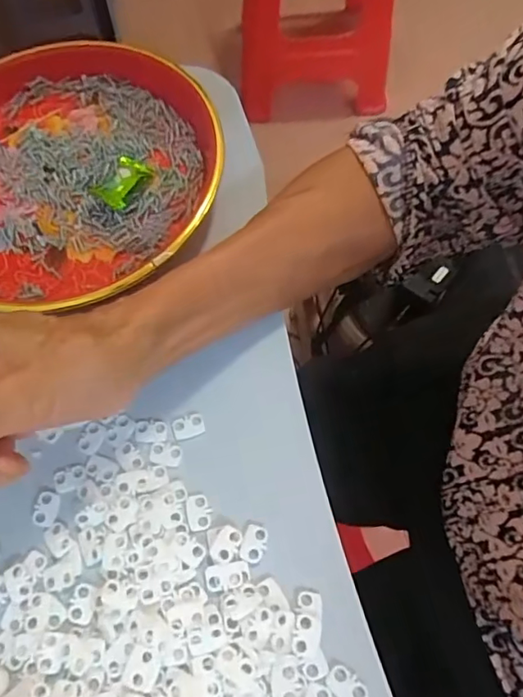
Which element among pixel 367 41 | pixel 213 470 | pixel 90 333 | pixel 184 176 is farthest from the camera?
pixel 367 41

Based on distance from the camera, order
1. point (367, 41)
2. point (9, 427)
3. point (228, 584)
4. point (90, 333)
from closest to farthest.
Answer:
point (9, 427)
point (90, 333)
point (228, 584)
point (367, 41)

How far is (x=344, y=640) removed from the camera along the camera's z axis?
0.826 feet

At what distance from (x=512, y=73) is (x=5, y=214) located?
0.313 metres

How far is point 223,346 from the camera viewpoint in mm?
314

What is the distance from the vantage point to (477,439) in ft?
1.269

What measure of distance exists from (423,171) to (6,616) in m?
0.328

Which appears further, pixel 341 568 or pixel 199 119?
pixel 199 119

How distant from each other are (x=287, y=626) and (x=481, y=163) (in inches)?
10.28

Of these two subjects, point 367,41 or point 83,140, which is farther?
point 367,41

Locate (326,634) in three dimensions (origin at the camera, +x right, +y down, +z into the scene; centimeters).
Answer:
(2.9, 13.5, 25.2)

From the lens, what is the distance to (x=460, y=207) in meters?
0.332

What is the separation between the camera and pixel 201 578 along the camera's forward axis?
262 millimetres

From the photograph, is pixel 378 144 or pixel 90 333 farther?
pixel 378 144

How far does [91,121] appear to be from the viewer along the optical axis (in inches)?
15.46

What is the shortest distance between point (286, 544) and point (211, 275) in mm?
144

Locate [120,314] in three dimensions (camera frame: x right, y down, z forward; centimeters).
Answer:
(-6.8, -1.6, 24.8)

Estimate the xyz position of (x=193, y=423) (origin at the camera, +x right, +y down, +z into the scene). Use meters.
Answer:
(-0.040, 0.043, 0.299)

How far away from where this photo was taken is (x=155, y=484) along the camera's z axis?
283 mm

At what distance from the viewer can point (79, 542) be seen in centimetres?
26.9

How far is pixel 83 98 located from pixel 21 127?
0.170 feet

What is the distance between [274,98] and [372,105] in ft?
0.892

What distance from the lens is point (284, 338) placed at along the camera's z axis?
318 millimetres
